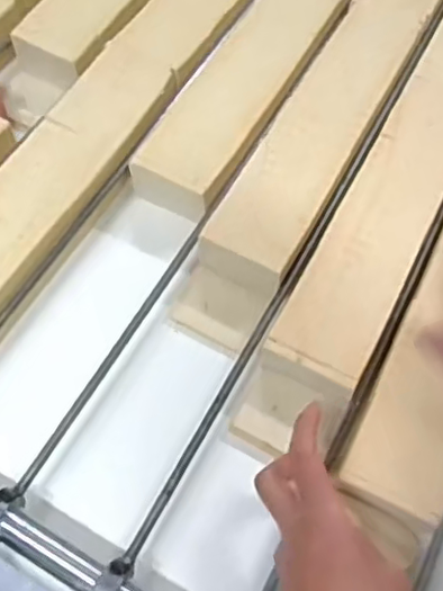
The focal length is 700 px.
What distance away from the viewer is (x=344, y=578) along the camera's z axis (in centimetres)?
40.9

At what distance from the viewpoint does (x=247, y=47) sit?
2.252ft

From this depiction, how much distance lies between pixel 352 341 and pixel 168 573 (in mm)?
213

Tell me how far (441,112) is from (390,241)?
0.156m

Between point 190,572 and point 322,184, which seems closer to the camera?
point 190,572

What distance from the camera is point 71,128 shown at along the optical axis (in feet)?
2.050

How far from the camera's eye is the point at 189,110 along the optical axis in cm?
65.0

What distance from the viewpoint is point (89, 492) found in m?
0.545

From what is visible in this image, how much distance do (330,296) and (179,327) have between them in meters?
0.132

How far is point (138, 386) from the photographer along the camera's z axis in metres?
0.585

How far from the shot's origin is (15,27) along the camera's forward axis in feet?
2.258

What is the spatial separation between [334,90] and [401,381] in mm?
292

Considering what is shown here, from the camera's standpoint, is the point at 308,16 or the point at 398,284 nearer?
the point at 398,284

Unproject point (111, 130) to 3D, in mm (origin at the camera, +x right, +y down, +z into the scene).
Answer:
(-98, -148, 629)

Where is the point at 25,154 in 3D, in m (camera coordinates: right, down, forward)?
(-0.170, -0.122, 0.614)

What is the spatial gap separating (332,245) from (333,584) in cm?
26.7

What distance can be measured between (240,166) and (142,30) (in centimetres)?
18.5

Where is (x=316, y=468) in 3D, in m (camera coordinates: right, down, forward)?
(0.061, 0.110, 0.450)

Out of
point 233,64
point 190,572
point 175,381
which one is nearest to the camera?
point 190,572

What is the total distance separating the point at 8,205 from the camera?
588mm

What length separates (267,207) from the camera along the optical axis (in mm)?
591

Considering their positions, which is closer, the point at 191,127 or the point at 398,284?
the point at 398,284

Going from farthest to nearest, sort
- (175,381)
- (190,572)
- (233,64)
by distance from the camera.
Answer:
(233,64) → (175,381) → (190,572)
